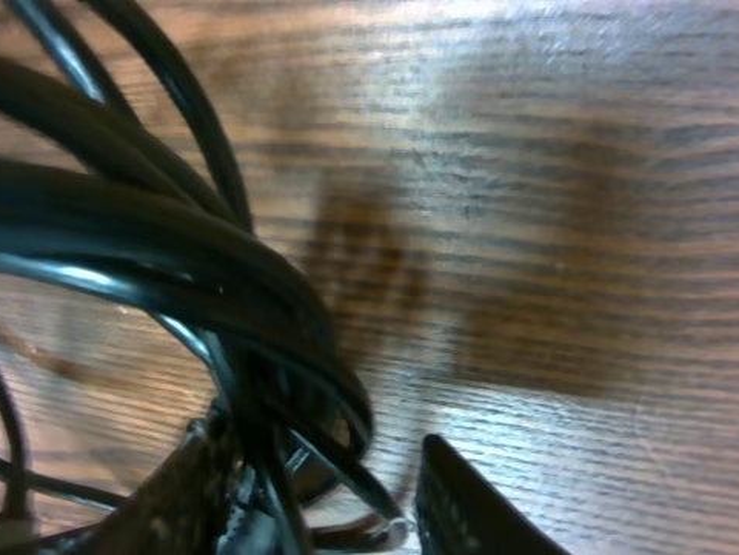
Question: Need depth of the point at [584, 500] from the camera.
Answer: around 11.5 centimetres

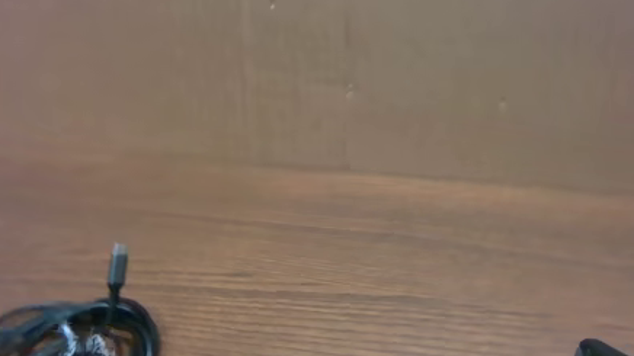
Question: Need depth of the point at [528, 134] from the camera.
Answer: around 57.4 centimetres

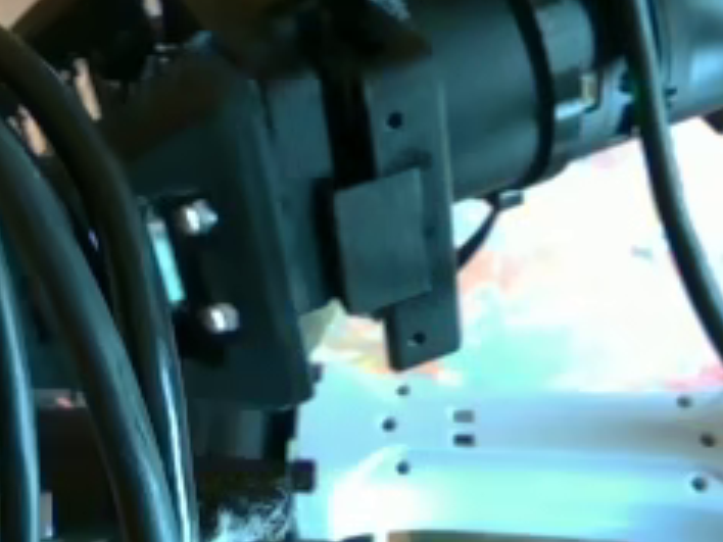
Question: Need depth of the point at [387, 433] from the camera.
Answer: around 39.8 centimetres

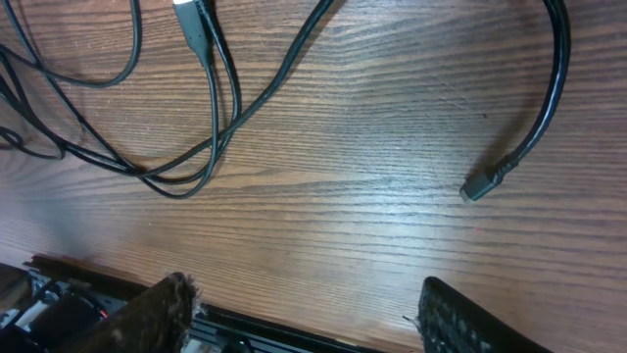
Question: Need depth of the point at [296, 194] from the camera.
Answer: around 23.8 centimetres

